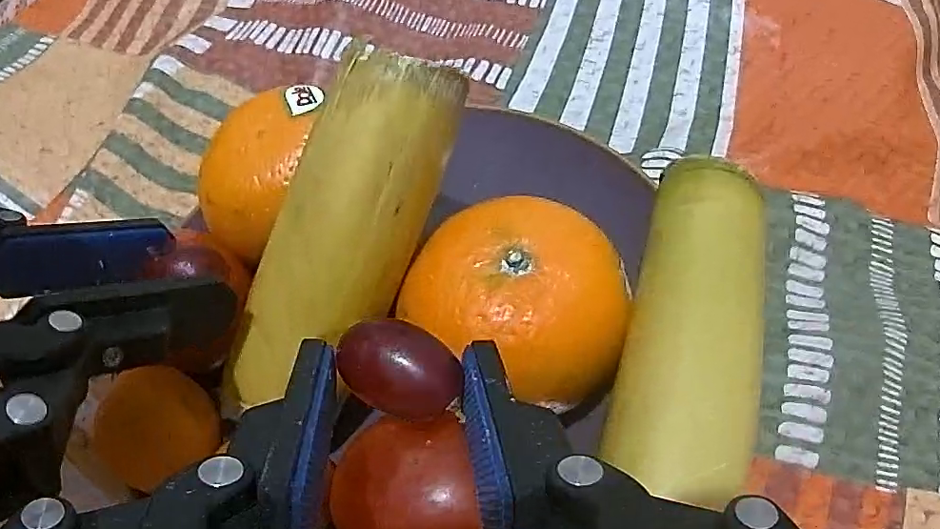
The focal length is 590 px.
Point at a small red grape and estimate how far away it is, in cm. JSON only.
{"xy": [397, 369], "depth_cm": 11.0}
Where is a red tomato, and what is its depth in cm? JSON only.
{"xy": [410, 517], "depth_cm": 11.0}
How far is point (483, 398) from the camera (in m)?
0.097
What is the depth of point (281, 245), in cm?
15.0
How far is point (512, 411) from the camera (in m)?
0.093
